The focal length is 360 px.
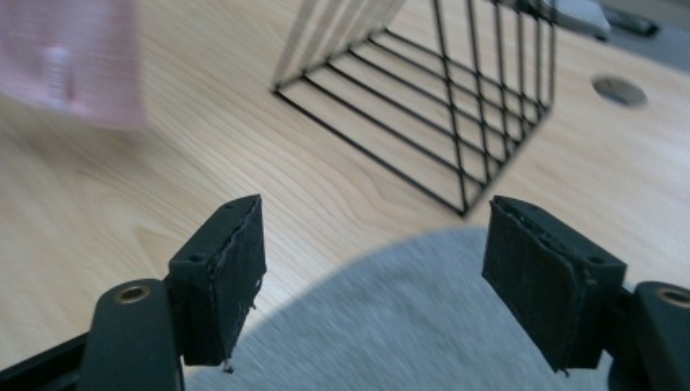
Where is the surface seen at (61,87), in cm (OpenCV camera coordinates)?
(-17.9, -6.8, 22.2)

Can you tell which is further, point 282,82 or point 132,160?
point 282,82

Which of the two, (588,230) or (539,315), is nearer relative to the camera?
(539,315)

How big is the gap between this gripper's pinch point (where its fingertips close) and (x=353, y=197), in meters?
0.131

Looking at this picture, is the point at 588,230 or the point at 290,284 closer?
the point at 290,284

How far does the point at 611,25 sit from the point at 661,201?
186.5 cm

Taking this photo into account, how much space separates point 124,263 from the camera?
20.4cm

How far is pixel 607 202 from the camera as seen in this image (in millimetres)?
254

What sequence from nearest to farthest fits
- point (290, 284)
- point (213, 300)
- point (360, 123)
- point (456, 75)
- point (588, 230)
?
point (213, 300), point (290, 284), point (588, 230), point (360, 123), point (456, 75)

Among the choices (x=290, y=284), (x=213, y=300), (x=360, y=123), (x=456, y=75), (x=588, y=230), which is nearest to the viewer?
(x=213, y=300)

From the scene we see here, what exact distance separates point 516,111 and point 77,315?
1.135 ft

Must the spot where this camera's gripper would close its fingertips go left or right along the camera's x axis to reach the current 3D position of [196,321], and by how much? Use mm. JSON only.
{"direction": "left", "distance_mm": 38}

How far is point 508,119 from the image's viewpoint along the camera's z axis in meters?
0.303

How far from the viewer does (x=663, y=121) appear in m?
0.316

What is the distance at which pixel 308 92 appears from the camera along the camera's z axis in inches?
12.23

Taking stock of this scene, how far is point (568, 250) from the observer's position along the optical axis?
7.0 centimetres

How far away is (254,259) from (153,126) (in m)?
0.231

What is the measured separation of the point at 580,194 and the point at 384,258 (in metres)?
0.162

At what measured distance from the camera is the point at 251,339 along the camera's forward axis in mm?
178

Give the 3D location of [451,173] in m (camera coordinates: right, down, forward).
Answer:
(0.079, -0.016, 0.262)

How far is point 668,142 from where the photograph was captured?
299 mm

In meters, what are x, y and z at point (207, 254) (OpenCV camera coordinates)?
(-0.027, 0.012, 0.069)

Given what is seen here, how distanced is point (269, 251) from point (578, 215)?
0.697ft

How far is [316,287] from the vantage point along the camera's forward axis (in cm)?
19.6

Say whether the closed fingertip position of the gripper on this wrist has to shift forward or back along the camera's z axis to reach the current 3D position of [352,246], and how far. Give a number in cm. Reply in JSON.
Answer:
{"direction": "forward", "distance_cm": 10.8}

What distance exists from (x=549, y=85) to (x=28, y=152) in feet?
1.438

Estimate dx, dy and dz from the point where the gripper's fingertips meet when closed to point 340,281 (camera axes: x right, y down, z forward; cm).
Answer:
(-1.1, 4.2, 8.6)
